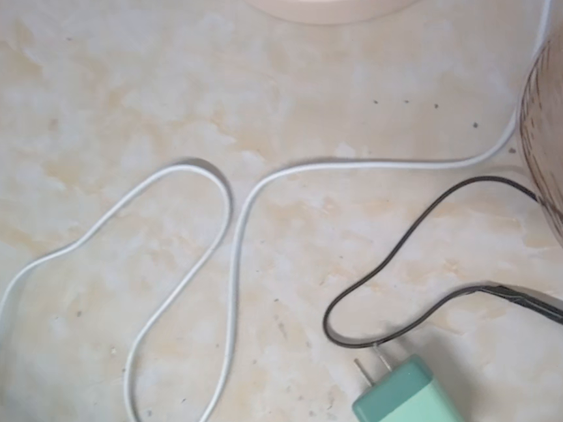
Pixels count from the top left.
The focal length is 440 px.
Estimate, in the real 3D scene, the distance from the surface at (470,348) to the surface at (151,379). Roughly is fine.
192 millimeters
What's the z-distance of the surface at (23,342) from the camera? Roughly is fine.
317 millimeters
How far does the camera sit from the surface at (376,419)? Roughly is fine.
199 millimeters
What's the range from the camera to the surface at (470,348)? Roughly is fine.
208 millimeters
